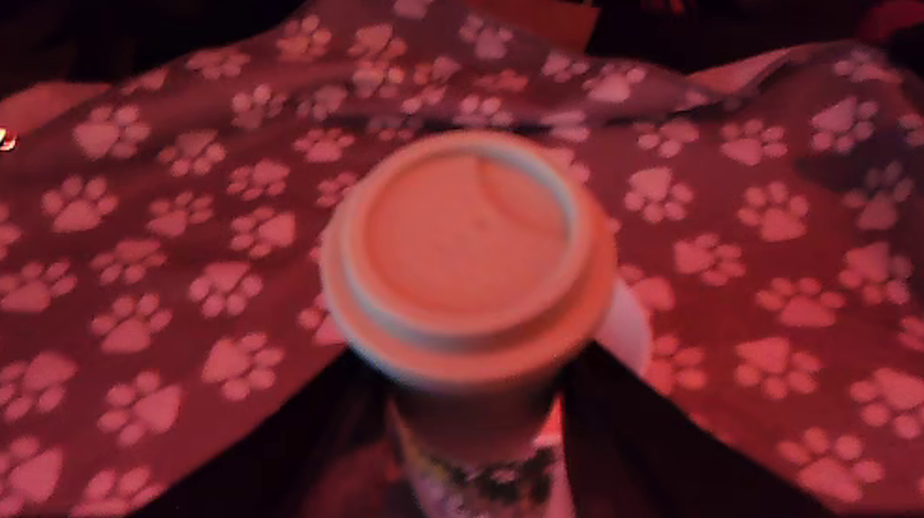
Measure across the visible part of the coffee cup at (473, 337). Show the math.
Physical size ≈ 2.8 cm
Edge pixels: (325, 291), (562, 365)
Size in pixels = √((562 - 325)² + (365 - 291)²) = 248 px
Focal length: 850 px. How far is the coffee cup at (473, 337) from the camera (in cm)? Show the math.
Distance from the camera = focal length · physical size / size in pixels = 850 · 2.8 / 248 = 9.6 cm
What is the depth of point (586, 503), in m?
0.107
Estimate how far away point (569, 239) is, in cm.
9.7
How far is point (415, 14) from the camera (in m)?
0.516
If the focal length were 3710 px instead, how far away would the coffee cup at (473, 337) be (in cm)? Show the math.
Distance from the camera = focal length · physical size / size in pixels = 3710 · 2.8 / 248 = 41.9 cm
